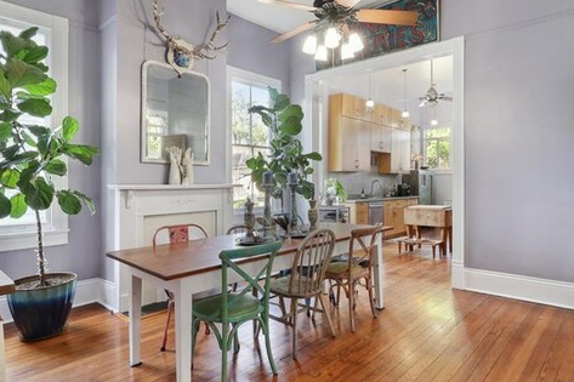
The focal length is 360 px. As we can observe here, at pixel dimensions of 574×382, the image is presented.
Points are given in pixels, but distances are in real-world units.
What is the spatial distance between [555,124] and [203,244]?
344 centimetres

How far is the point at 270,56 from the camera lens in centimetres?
542

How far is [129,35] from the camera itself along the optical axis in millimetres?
3550

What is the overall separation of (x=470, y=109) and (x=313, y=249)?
260 centimetres

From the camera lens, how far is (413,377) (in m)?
2.27

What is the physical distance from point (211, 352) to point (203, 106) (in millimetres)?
2682

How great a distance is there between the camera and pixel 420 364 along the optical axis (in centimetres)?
243

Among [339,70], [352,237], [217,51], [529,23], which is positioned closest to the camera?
[352,237]

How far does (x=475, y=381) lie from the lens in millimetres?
2214

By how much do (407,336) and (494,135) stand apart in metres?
2.34

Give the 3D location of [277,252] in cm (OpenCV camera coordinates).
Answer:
(-6, 42, 249)

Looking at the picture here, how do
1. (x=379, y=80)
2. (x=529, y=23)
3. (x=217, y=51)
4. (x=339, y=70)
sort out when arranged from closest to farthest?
(x=529, y=23) → (x=217, y=51) → (x=339, y=70) → (x=379, y=80)

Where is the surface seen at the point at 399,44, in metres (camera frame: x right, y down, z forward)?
(1.40, -1.81, 4.41)

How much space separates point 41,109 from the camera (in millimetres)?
2749

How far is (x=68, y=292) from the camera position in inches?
117

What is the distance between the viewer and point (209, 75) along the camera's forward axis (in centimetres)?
425

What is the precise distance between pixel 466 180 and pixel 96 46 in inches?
164

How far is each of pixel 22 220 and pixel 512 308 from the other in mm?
4633

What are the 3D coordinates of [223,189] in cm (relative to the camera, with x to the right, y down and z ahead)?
(-75, -2, 435)

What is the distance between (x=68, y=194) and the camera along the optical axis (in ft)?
9.50

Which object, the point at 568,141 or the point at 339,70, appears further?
the point at 339,70

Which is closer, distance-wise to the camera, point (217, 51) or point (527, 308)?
point (527, 308)
